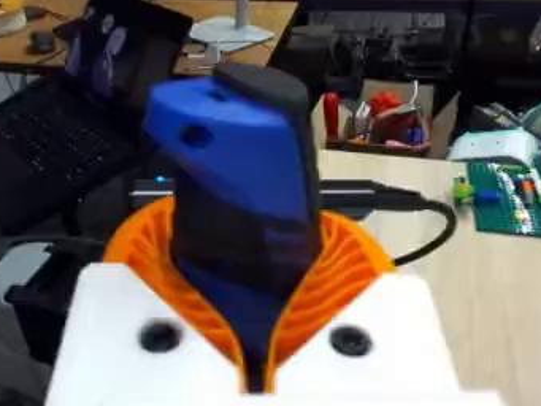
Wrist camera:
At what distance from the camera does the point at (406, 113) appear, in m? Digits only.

1.134

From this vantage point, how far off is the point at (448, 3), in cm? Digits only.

206.2

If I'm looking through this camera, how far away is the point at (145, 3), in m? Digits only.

0.956

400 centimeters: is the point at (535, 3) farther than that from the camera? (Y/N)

N

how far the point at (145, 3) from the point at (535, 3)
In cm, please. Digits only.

157.9

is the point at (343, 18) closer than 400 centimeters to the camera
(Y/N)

Y

